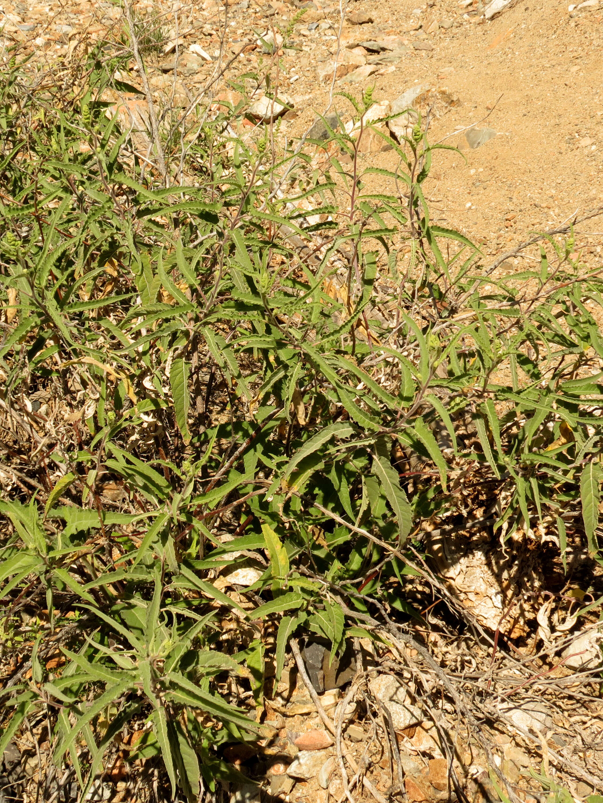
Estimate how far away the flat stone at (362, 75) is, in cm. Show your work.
Edge pixels: (345, 83), (374, 64)
Real size ≈ 24.7 cm
Size in pixels = sqrt((374 - 345)^2 + (83 - 64)^2) = 35 px
Focal length ≈ 720 px
Distance from the camera = focal length * real size / size in pixels = 720 * 24.7 / 35 = 508.1 cm
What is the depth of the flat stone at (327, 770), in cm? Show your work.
Edge pixels: (333, 756), (321, 787)
Real size ≈ 9.7 cm
Size in pixels = sqrt((333 - 321)^2 + (787 - 756)^2) = 33 px
Distance from the camera = focal length * real size / size in pixels = 720 * 9.7 / 33 = 211.6 cm
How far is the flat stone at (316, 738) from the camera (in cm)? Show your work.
Edge pixels: (293, 742), (329, 737)
Real size ≈ 10.8 cm
Size in pixels = sqrt((329 - 293)^2 + (742 - 737)^2) = 36 px
Distance from the camera = focal length * real size / size in pixels = 720 * 10.8 / 36 = 216.0 cm
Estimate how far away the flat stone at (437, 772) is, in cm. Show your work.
Edge pixels: (439, 758), (440, 791)
Real size ≈ 9.5 cm
Size in pixels = sqrt((440 - 439)^2 + (791 - 758)^2) = 33 px
Distance from the camera = focal length * real size / size in pixels = 720 * 9.5 / 33 = 207.3 cm
